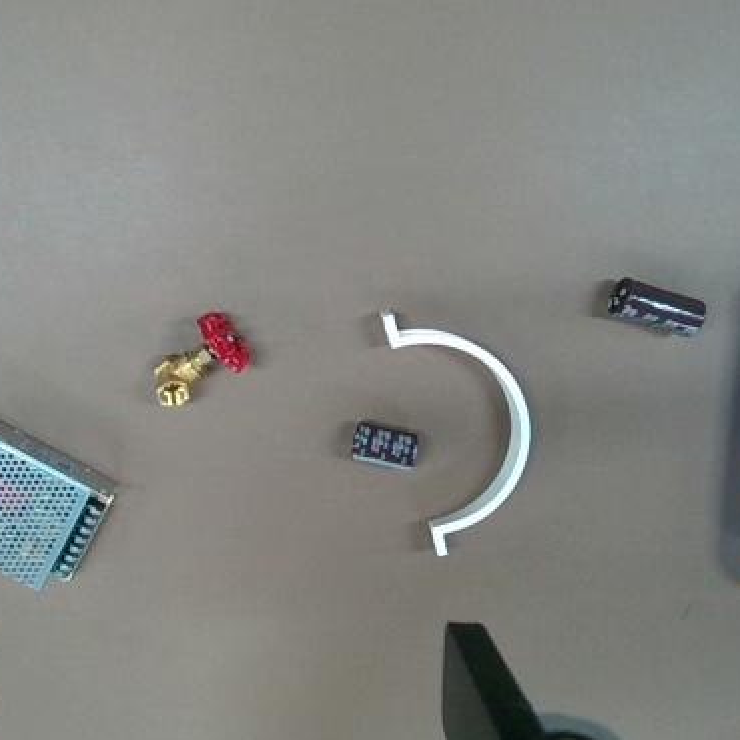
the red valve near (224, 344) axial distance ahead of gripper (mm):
421
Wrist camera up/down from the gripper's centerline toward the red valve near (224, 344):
up
